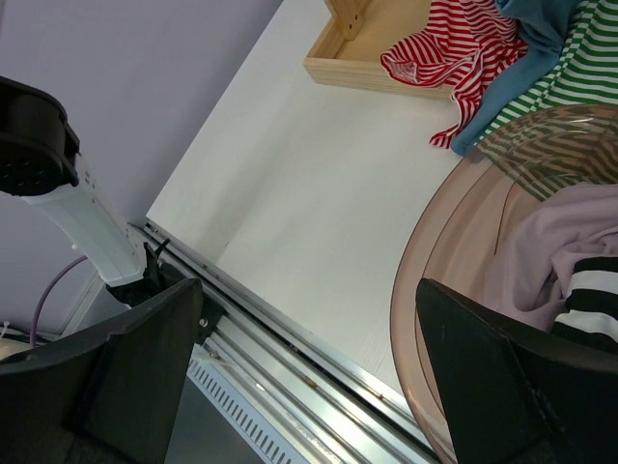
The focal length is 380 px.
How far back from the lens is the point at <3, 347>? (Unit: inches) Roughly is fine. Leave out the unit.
30
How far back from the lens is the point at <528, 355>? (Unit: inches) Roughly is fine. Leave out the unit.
3
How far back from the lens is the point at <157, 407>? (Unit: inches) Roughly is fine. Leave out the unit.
4
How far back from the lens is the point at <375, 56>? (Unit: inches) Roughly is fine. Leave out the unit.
26
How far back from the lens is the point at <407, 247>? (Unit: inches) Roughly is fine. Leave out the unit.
15
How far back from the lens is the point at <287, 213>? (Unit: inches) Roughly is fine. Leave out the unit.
25
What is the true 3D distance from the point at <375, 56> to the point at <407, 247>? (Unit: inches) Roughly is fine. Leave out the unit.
17
